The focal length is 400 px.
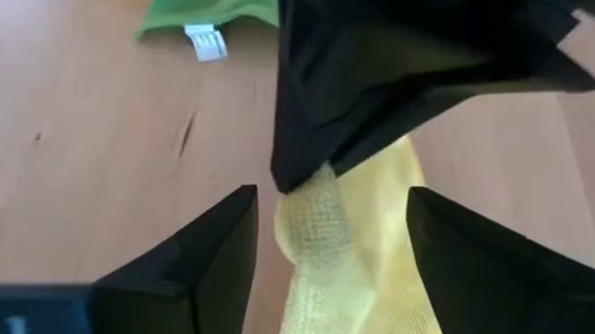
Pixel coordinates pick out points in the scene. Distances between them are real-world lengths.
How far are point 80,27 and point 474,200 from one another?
0.921ft

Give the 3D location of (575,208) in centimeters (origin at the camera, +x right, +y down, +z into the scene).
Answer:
(16.6, 2.5, 24.5)

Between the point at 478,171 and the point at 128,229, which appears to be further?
the point at 478,171

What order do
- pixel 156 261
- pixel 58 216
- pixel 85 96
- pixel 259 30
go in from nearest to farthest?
pixel 156 261, pixel 58 216, pixel 85 96, pixel 259 30

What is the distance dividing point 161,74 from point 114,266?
0.404 feet

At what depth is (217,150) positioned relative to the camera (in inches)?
9.46

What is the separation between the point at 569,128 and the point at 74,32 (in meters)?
0.34

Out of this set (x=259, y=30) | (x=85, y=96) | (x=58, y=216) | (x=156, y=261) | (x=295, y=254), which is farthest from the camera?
(x=259, y=30)

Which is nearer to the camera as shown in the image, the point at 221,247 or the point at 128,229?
the point at 221,247

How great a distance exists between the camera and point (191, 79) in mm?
259

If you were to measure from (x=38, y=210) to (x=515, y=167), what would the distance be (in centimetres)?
28.0

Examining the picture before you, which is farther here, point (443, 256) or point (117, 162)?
point (117, 162)

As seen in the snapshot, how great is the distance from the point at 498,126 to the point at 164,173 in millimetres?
212

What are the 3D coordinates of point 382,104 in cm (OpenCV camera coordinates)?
(2.0, -1.5, 9.5)

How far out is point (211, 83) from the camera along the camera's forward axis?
25.9cm

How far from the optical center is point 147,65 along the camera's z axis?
0.855 feet

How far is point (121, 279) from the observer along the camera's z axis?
62 mm

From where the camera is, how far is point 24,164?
22.6 centimetres

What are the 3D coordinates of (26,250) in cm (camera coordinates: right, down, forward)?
(-14.1, 4.4, 20.7)

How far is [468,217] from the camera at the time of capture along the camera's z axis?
9.0 centimetres

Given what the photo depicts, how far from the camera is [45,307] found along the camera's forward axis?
35 millimetres

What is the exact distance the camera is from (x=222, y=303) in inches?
3.30

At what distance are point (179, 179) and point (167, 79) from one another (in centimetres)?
7.1
